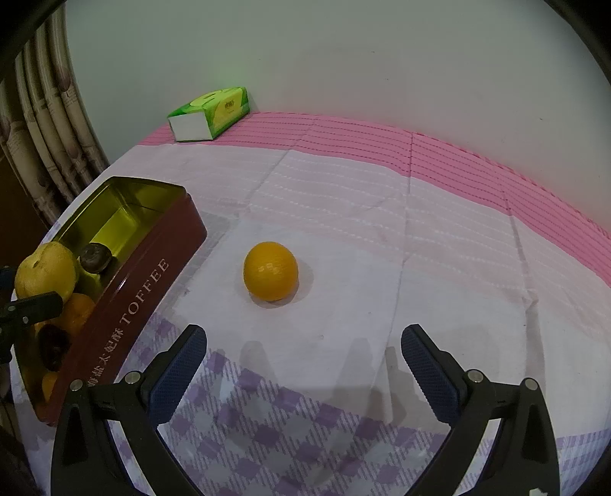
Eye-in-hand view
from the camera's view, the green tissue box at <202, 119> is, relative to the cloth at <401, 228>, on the left.
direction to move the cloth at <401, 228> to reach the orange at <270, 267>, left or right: left
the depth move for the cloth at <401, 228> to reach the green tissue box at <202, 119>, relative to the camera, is farther
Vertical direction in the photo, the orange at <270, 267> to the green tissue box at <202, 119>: up.
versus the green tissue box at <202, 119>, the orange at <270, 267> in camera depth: closer
